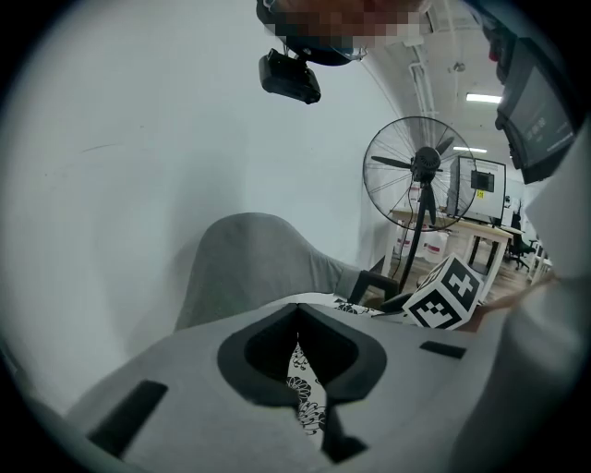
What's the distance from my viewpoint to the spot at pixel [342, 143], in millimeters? 654 mm
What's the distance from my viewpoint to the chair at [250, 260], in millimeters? 358 mm
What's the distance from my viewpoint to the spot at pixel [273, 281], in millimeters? 407 mm
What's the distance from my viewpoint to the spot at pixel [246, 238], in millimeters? 351 mm
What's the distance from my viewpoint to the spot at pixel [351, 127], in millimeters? 683 mm
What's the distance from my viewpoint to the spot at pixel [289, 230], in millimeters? 432 mm
